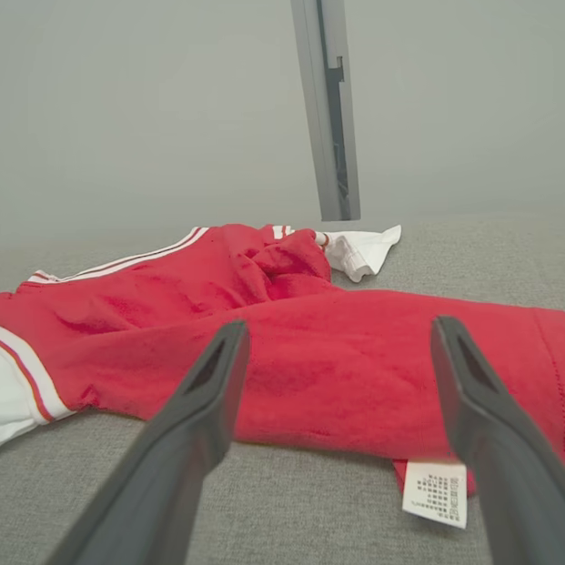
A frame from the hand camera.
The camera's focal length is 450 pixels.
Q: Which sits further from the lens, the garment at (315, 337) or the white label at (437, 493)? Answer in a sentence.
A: That would be the garment.
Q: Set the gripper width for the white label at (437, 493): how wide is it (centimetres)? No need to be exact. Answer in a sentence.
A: My estimate is 3cm.
